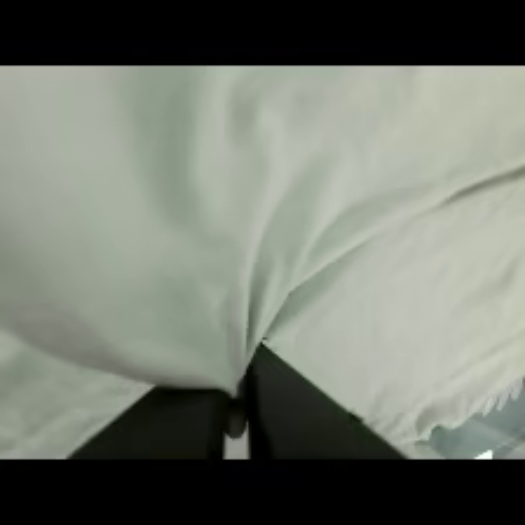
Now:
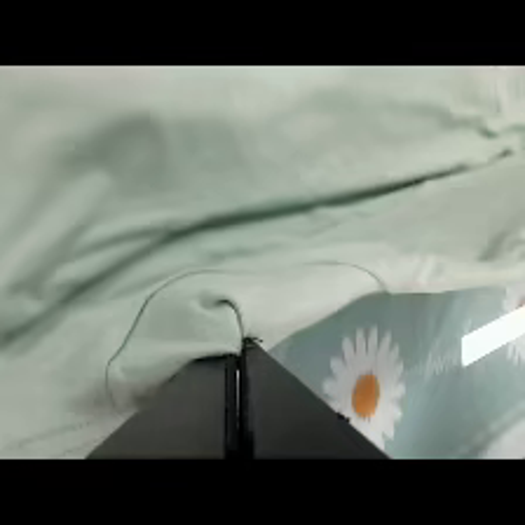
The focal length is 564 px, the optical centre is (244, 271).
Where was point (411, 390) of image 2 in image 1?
out of view
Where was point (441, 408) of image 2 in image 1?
out of view
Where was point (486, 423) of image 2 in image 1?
out of view
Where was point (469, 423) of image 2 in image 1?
out of view
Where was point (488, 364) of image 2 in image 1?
out of view
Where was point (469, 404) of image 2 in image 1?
out of view
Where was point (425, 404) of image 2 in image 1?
out of view
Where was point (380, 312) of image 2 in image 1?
out of view
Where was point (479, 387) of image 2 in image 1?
out of view
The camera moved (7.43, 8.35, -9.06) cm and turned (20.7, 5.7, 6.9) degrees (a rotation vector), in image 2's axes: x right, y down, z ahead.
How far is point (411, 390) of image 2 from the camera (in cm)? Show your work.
Match in image 1: out of view, so can't triangulate
Depth ≈ 54.8 cm
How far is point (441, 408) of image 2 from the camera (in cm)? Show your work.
Match in image 1: out of view, so can't triangulate
Depth ≈ 58.5 cm
